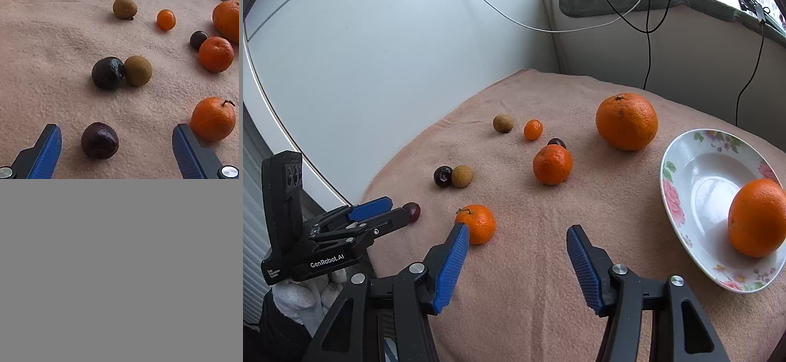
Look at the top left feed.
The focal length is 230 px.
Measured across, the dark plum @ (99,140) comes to 0.024 m.
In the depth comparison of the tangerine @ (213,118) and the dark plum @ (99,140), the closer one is the dark plum.
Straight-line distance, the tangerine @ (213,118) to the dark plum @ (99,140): 0.087 m.
